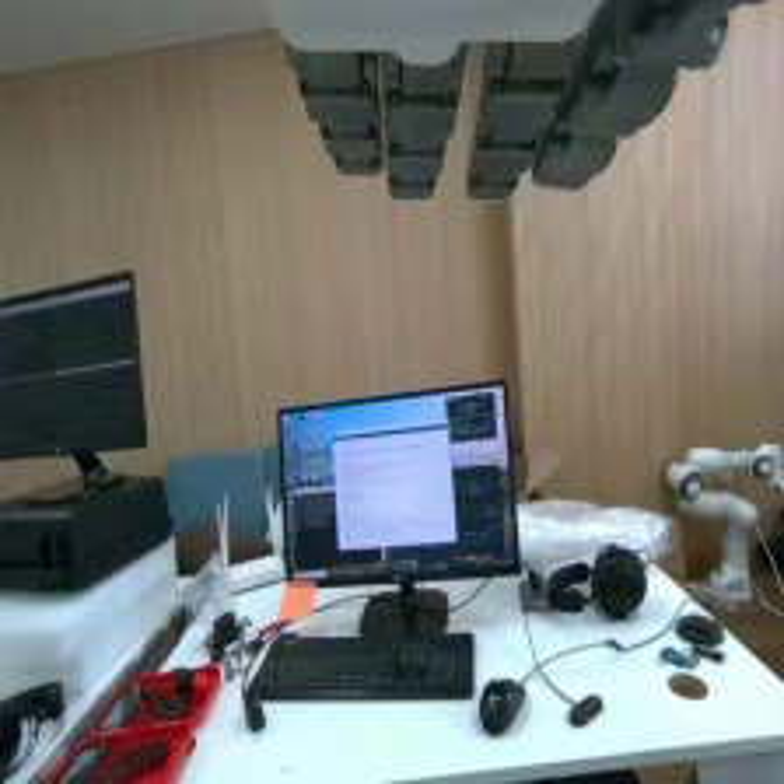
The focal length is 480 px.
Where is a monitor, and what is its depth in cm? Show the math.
Pixel: (397, 484)
Edges: (283, 512), (513, 494)
Size in the image = √((513 − 283)² + (512 − 494)²) = 231 px
True size ≈ 53.7 cm
Depth = focal length × true size ÷ size in the image = 480 × 53.7 ÷ 231 = 111.6 cm
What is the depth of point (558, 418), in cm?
263.1
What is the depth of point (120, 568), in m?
1.177
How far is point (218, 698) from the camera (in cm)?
94.6
